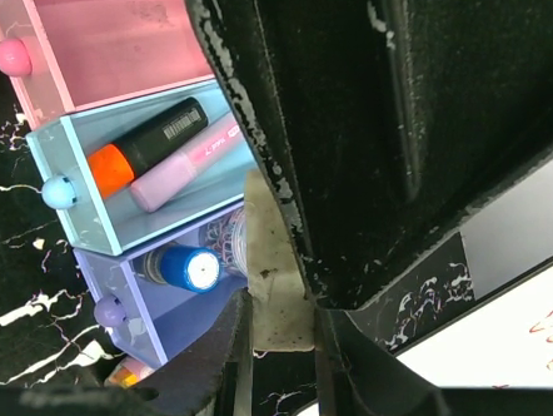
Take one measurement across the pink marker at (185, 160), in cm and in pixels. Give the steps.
Actual span ≈ 2.2 cm
Edge pixels: (177, 150), (197, 176)
Span in pixels = √((197 - 177)² + (176 - 150)²) = 33 px
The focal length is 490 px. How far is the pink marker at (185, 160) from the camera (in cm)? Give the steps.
Depth = focal length · actual span / span in pixels = 490 · 2.2 / 33 = 32.7 cm
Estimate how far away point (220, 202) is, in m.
0.303
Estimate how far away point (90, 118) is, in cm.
31.3
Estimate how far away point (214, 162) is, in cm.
36.2
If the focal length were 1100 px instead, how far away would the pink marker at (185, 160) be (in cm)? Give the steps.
Depth = focal length · actual span / span in pixels = 1100 · 2.2 / 33 = 73.3 cm
